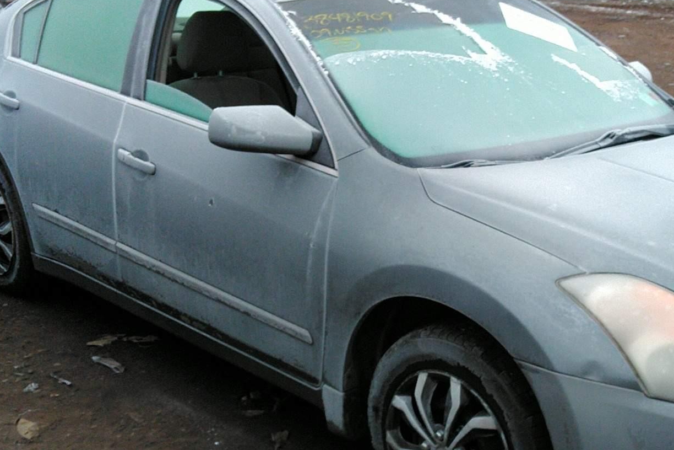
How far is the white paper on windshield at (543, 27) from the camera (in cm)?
412.5
